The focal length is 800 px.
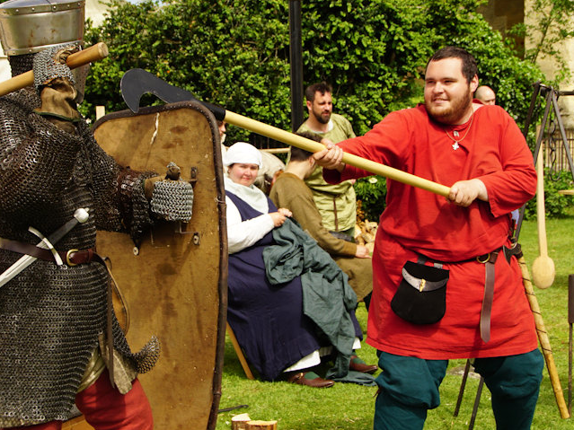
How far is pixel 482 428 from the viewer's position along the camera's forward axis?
3737 millimetres

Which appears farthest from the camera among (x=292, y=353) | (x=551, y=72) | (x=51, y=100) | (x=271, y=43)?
(x=551, y=72)

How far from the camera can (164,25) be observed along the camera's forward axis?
32.5ft

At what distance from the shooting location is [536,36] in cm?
1395

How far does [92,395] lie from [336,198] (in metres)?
3.47

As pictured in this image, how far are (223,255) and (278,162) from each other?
4.54m

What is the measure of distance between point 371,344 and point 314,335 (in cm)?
177

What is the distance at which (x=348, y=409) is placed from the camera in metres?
4.11

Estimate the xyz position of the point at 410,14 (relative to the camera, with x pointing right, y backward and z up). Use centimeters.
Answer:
(160, -1057, 260)

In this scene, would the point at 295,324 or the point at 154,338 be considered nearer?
the point at 154,338

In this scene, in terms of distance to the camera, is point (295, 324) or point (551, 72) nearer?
point (295, 324)

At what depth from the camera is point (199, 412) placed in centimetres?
257

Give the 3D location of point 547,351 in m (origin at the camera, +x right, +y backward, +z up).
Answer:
(1.14, -3.53, -0.60)

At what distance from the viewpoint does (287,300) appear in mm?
4672

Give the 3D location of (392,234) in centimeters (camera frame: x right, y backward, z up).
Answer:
(39, -298, -7)

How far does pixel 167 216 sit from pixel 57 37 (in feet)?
2.00

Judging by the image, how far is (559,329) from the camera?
5803 mm

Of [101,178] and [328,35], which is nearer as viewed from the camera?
[101,178]

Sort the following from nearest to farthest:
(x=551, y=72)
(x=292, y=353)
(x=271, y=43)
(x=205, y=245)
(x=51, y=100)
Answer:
1. (x=51, y=100)
2. (x=205, y=245)
3. (x=292, y=353)
4. (x=271, y=43)
5. (x=551, y=72)

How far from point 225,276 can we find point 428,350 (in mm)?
838

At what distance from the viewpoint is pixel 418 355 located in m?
2.87

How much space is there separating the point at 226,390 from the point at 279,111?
588cm

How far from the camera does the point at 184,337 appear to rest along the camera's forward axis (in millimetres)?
2625
